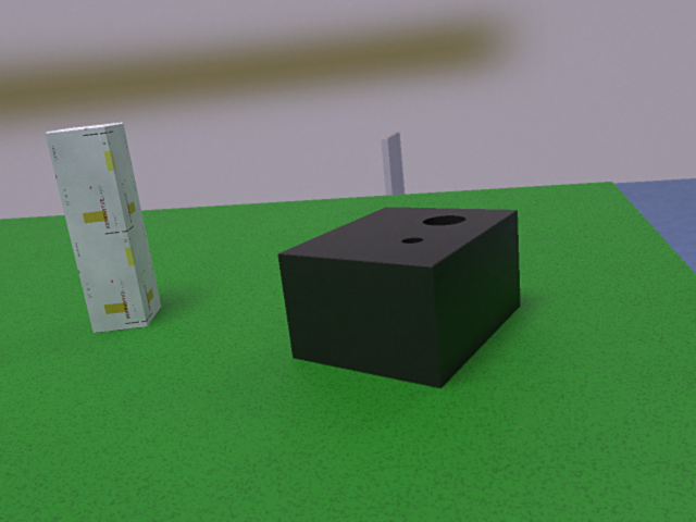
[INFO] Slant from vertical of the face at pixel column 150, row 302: 0 deg
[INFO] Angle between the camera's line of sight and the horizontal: 16 deg
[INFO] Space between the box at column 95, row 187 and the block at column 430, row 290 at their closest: 15 cm
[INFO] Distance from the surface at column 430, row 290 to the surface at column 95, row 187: 27 cm
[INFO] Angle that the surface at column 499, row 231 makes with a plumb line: 0 deg
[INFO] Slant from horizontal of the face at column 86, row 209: 90 deg
